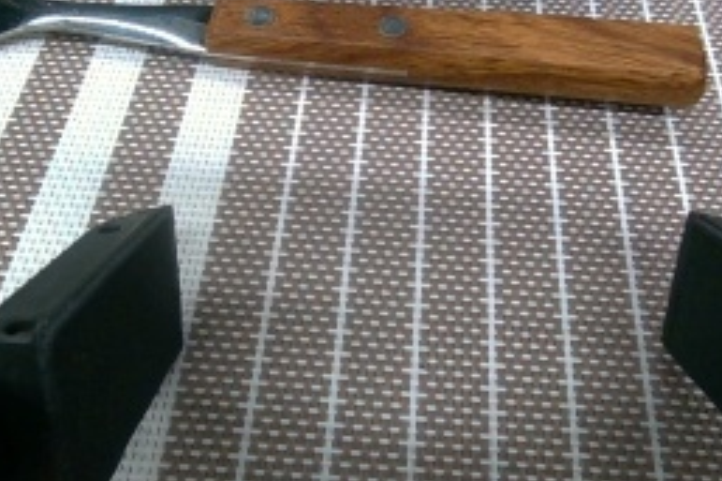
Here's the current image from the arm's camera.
1. Would tapping the wooden handle from the left move it closer to the middle of the image?
(A) no (B) yes
A
2. If this photo were rotated a quarter turn anticlockwise, which part would the wooden handle end up in, top or bottom?
(A) top (B) bottom
A
